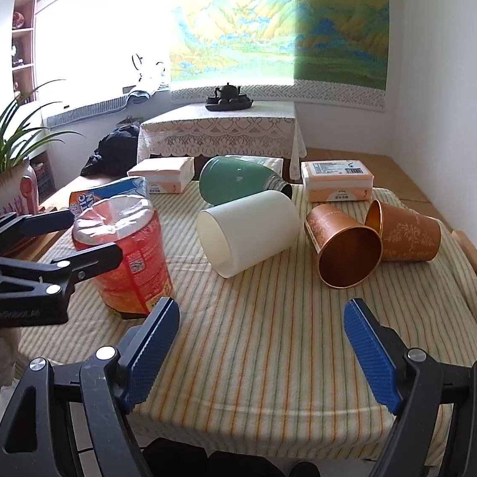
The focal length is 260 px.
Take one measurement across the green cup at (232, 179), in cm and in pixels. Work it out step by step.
Real size ≈ 11.8 cm
Edges: (198, 183), (279, 174)
Size in the image = sqrt((279 - 198)^2 + (183 - 174)^2) = 81 px
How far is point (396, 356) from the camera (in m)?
0.069
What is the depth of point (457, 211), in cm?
88.7
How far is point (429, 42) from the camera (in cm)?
88.7
